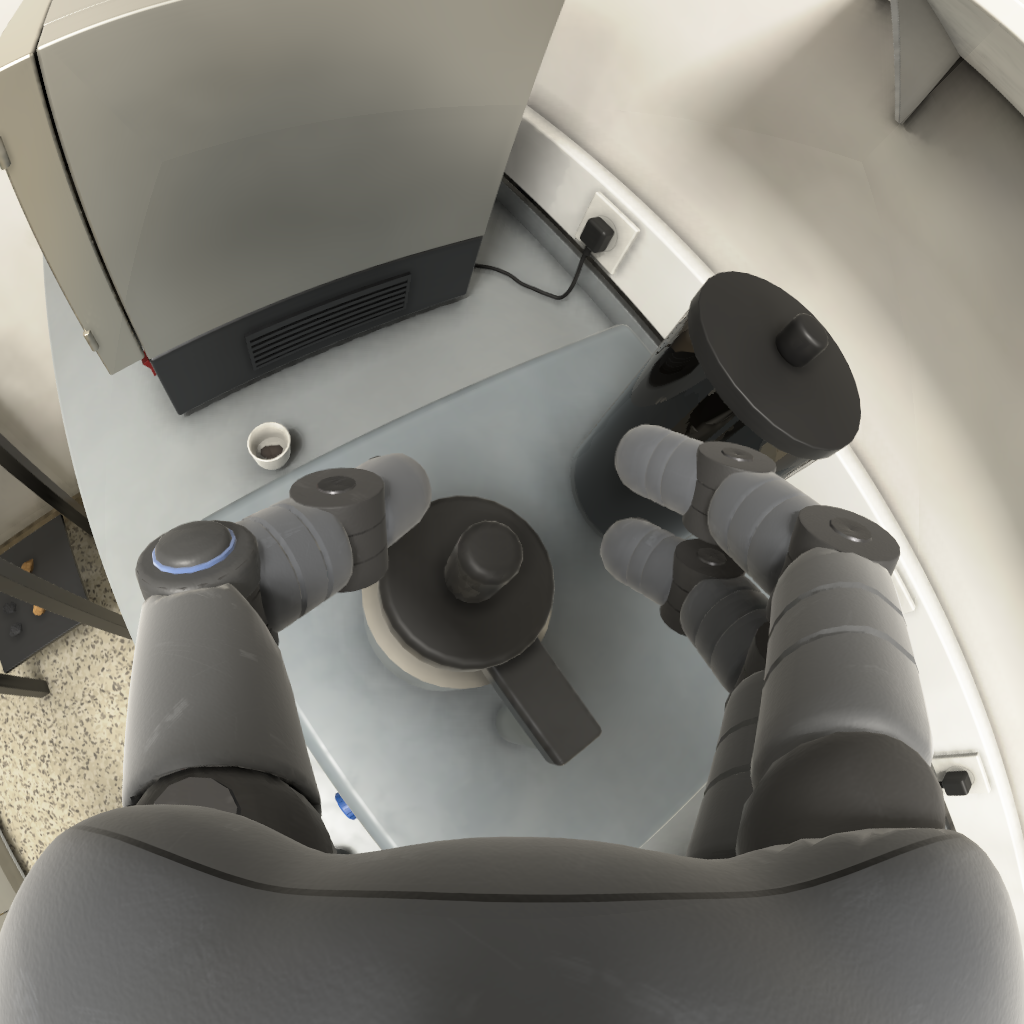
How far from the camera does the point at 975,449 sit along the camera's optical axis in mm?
378

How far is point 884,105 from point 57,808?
2107 millimetres

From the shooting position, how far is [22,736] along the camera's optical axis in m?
0.913

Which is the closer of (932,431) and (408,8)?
(408,8)

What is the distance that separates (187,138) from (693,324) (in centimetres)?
35.4

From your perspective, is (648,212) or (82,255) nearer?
(82,255)

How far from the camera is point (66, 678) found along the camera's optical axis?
1.027 m

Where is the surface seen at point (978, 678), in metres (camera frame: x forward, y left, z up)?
(0.452, -0.603, -0.215)

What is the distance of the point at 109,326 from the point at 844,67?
0.709 metres

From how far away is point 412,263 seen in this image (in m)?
0.531

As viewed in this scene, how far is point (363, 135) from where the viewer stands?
1.103ft

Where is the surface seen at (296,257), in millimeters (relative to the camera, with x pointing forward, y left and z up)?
(418, 203, 239)

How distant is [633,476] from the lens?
0.455ft

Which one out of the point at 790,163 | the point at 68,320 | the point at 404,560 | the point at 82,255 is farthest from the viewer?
the point at 68,320

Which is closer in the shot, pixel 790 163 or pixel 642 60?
pixel 790 163

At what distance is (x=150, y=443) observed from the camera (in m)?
0.485

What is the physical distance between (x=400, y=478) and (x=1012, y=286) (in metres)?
0.533

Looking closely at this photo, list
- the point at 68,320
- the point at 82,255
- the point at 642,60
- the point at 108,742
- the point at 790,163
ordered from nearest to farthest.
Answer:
the point at 82,255, the point at 790,163, the point at 642,60, the point at 68,320, the point at 108,742

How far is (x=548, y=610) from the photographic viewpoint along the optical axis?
0.240m

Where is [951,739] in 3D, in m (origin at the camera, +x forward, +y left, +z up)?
(0.478, -0.600, -0.311)

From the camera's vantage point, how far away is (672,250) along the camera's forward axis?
54.8 centimetres

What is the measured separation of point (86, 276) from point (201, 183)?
0.116 m

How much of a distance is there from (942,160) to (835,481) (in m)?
0.373
